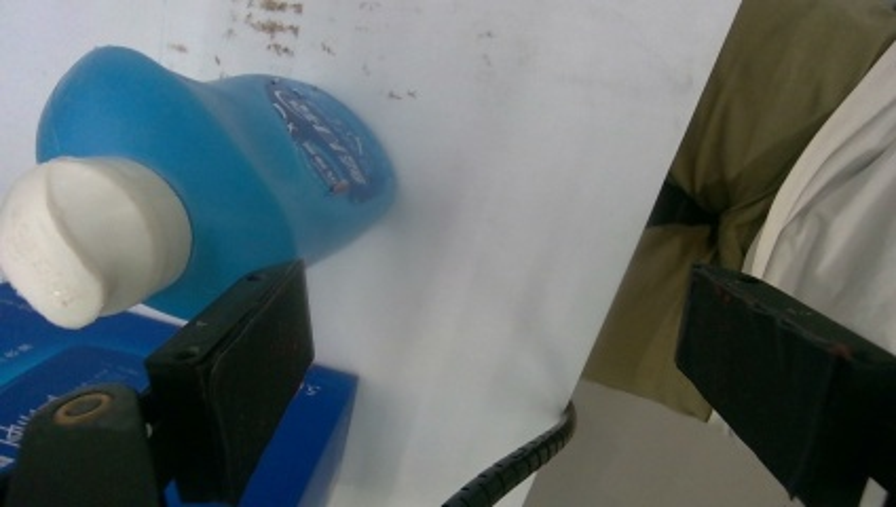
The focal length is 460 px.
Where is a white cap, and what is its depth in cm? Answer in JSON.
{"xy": [94, 224], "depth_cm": 8.5}
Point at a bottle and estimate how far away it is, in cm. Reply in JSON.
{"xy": [199, 182], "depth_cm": 10.6}
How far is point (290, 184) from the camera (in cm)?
13.5
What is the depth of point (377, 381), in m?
0.309
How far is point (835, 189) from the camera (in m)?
0.315
